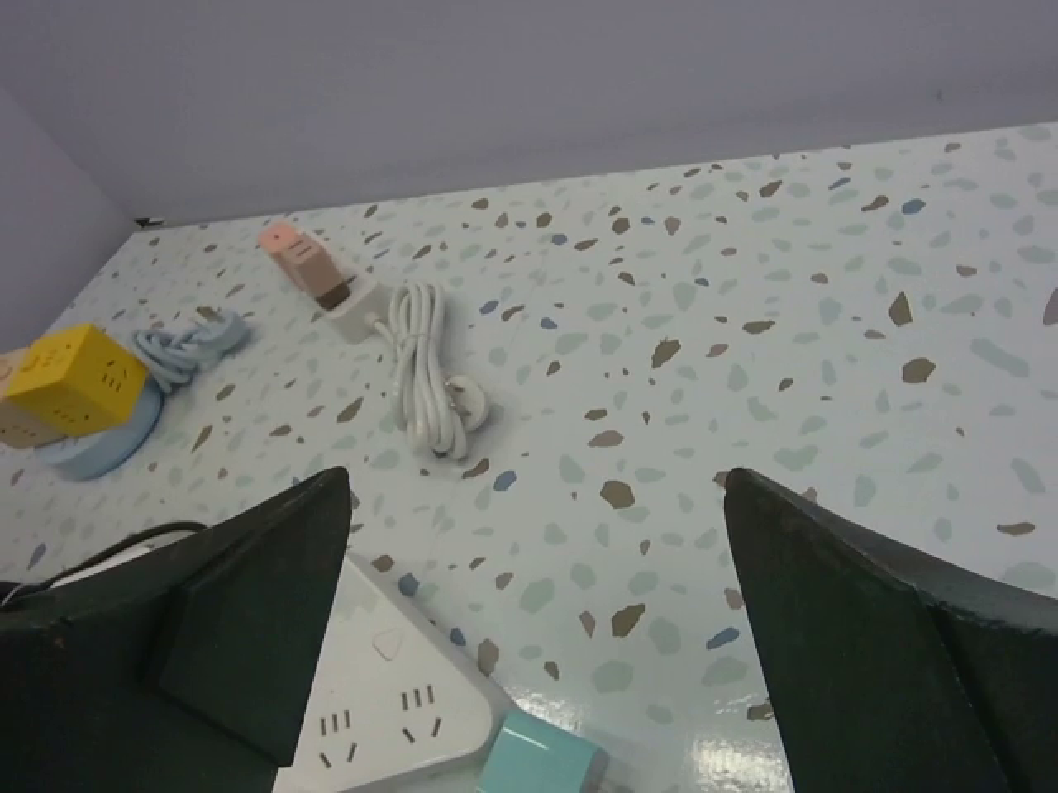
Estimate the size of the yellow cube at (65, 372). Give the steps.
Physical span: about 8.8 cm
Edge pixels: (28, 349), (131, 413)
Span in the image = sqrt((131 - 28)^2 + (413 - 349)^2) = 121 px
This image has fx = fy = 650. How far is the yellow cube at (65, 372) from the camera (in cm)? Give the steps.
Depth = focal length * physical span / span in the image = 650 * 8.8 / 121 = 47.3 cm
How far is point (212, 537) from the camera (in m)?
0.10
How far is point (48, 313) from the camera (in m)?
0.77
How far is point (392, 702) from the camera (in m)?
0.29
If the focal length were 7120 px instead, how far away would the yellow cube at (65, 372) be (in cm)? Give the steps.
Depth = focal length * physical span / span in the image = 7120 * 8.8 / 121 = 517.8 cm
